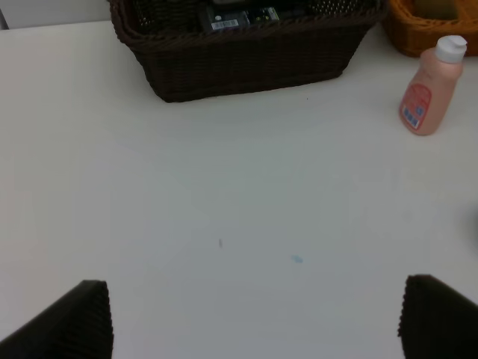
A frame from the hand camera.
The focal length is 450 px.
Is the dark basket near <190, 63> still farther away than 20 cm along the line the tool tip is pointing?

yes

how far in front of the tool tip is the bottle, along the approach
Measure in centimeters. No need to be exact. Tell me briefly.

38 cm or so.

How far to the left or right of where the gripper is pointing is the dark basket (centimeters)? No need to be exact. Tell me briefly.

It comes to 6 cm left.

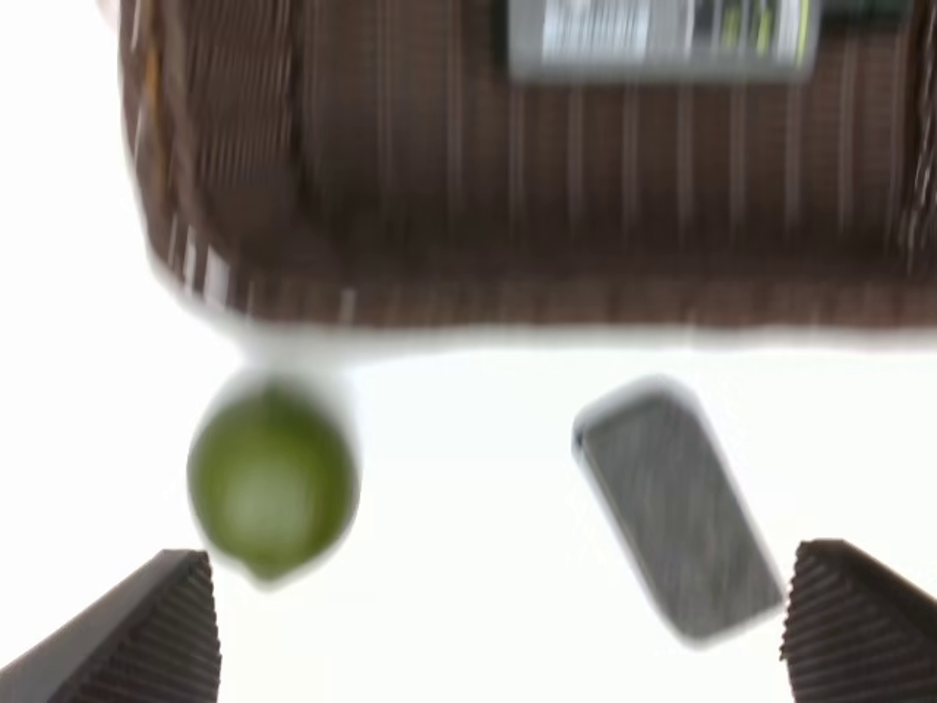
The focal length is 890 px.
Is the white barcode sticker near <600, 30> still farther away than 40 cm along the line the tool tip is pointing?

no

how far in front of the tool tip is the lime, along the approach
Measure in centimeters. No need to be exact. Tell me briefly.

15 cm or so.

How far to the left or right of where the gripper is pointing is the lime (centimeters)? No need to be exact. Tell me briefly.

It comes to 7 cm left.

